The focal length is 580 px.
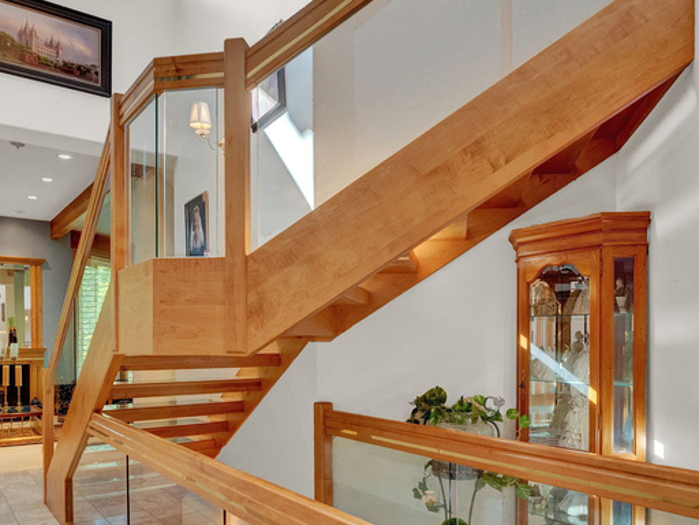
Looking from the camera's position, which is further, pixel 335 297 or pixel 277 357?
pixel 277 357

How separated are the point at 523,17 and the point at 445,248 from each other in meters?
1.02

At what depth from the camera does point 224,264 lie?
241 cm

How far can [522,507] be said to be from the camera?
2.20 m

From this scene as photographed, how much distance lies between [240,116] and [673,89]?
72.7 inches

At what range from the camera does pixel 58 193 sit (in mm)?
7698

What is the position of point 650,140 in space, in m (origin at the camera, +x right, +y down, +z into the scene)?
(1.47, -0.58, 2.93)

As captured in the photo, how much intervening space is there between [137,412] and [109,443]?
0.60 meters

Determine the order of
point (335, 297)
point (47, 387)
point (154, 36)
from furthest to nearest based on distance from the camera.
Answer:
1. point (154, 36)
2. point (47, 387)
3. point (335, 297)

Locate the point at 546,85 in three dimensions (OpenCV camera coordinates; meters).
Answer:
(0.71, -0.62, 2.19)

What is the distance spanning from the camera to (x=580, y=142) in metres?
2.65

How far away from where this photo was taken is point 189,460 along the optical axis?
2094 millimetres

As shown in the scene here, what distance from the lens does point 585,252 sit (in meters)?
3.13

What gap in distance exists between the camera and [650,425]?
284 cm

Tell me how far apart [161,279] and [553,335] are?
2201mm

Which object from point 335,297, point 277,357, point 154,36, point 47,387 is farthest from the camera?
point 154,36

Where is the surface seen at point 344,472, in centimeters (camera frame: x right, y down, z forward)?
(-3, 112, 299)

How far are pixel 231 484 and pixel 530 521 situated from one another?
118 centimetres

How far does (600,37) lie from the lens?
2.23m

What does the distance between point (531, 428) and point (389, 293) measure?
1.31 m

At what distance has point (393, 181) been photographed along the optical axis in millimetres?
2211

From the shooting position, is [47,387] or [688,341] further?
[47,387]
